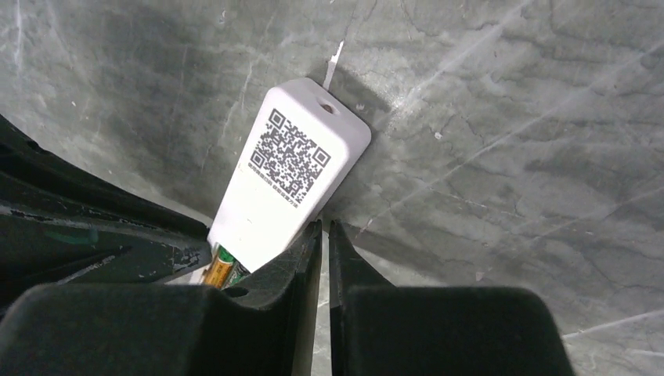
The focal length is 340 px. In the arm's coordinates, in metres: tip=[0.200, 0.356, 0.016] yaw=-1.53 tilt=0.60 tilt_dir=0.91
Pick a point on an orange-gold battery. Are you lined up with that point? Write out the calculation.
Orange-gold battery: pixel (217, 271)
Going straight down, the gripper lands at: (330, 223)
Offset right in the picture ≈ -0.054 m
Offset up in the picture ≈ -0.034 m
Picture right, in the arm's axes = (cos(yaw), sin(yaw)) = (cos(-1.53), sin(-1.53)) = (0.041, -0.999)
Picture up, in the arm's axes = (-sin(yaw), cos(yaw)) = (0.999, 0.041)
Move = offset right · picture right + offset up · picture up = -0.054 · (0.041, -0.999) + (-0.034) · (0.999, 0.041) = (-0.036, 0.053) m
Target = tip + move = (0.200, 0.356) + (-0.036, 0.053) = (0.164, 0.409) m
Distance to move = √((-0.036)² + 0.053²) = 0.064 m
Lined up (within 0.02 m)? 0.064 ≥ 0.02, so no
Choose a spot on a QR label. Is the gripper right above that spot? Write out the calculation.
QR label: pixel (286, 166)
Going straight down, the gripper lands at: (330, 223)
Offset right in the picture ≈ -0.004 m
Offset up in the picture ≈ 0.037 m
Picture right, in the arm's axes = (cos(yaw), sin(yaw)) = (cos(-1.53), sin(-1.53)) = (0.041, -0.999)
Picture up, in the arm's axes = (-sin(yaw), cos(yaw)) = (0.999, 0.041)
Move = offset right · picture right + offset up · picture up = -0.004 · (0.041, -0.999) + 0.037 · (0.999, 0.041) = (0.037, 0.006) m
Target = tip + move = (0.200, 0.356) + (0.037, 0.006) = (0.237, 0.362) m
Distance to move = √(0.037² + 0.006²) = 0.037 m
Lined up (within 0.02 m)? 0.037 ≥ 0.02, so no
